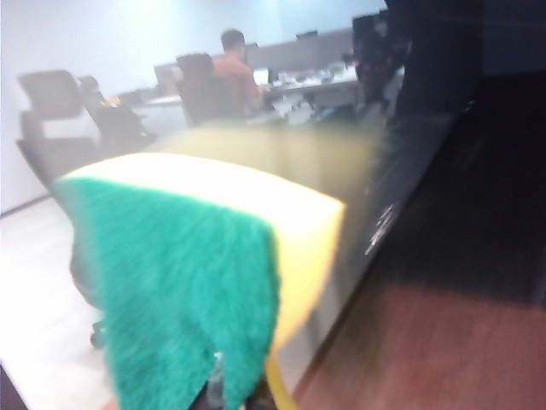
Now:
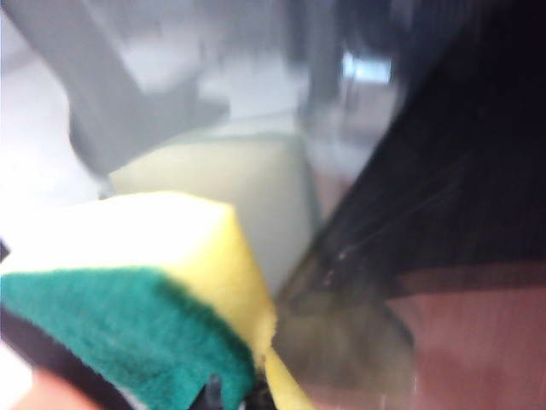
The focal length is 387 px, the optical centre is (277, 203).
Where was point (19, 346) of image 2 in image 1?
out of view
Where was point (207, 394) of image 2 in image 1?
on the gripper
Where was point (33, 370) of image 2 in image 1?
out of view
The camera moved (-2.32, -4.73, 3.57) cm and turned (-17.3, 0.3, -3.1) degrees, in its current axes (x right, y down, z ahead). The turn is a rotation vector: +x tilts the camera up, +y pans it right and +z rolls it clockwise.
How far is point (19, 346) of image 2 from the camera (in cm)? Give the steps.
Same point in image 1: out of view, so can't triangulate
Depth by eye ≈ 53.6 cm
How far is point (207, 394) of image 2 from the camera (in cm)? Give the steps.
Same point in image 1: it moves with the camera, so can't triangulate
Depth by eye ≈ 8.3 cm
